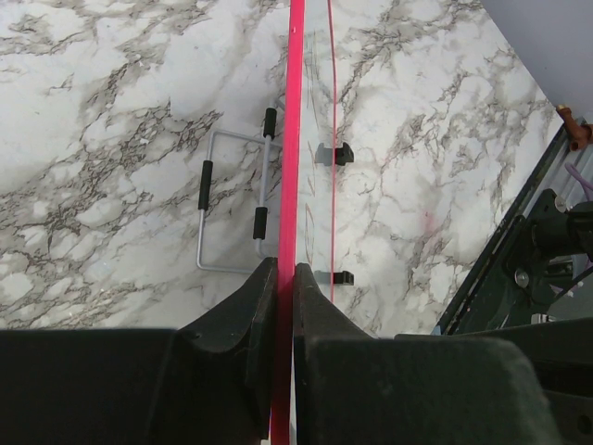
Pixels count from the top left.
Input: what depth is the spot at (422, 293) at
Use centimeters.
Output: The spot at (422, 293) sits about 47.8 cm away.
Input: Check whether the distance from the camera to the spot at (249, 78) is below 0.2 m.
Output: no
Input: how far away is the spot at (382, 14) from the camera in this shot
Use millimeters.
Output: 544 mm or so.
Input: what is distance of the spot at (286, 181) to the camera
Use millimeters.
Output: The depth is 136 mm.
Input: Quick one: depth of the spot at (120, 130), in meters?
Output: 0.360 m or so.
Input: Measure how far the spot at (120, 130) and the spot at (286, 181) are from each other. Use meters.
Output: It's about 0.294 m.
